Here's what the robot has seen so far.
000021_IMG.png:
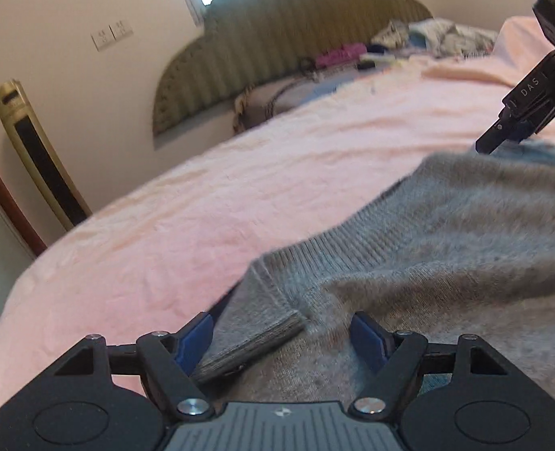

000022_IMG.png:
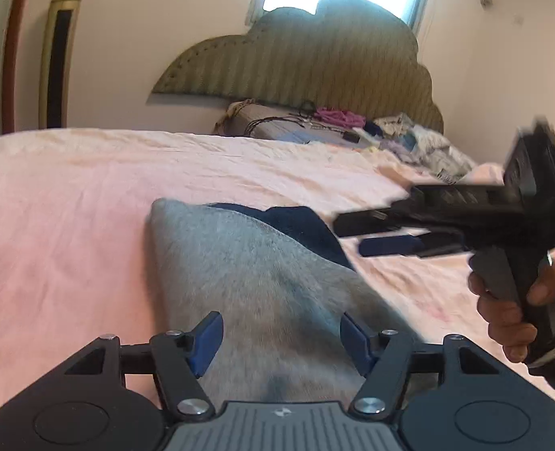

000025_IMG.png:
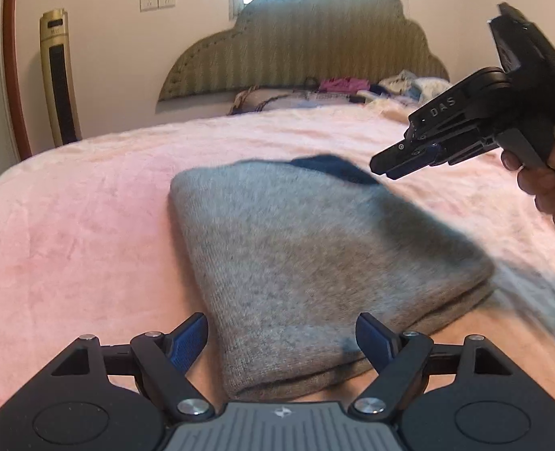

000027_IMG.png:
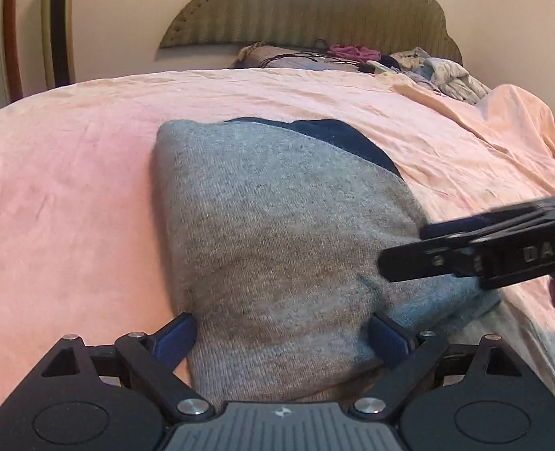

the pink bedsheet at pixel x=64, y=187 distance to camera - 0.23 m.
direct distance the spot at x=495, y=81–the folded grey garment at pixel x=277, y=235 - 2.44 m.
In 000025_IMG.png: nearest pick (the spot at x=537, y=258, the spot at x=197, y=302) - The spot at x=197, y=302.
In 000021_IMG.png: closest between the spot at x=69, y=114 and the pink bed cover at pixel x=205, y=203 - The pink bed cover at pixel x=205, y=203.
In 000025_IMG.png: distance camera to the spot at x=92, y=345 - 0.08 m.
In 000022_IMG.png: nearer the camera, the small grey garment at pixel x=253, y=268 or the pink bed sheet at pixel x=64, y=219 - The small grey garment.
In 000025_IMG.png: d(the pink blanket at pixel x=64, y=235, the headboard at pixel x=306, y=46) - 1.56 m.
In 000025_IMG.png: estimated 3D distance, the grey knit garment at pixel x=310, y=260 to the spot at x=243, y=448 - 0.15 m.
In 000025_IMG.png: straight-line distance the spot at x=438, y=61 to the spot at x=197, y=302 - 2.40 m.
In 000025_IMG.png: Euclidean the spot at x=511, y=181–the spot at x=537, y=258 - 0.23 m.
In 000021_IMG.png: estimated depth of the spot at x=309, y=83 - 0.98 m.
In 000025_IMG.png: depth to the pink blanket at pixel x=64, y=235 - 0.27 m.
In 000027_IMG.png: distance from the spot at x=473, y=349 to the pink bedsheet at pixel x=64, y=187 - 0.31 m.
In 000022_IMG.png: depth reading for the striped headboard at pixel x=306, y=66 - 1.42 m.
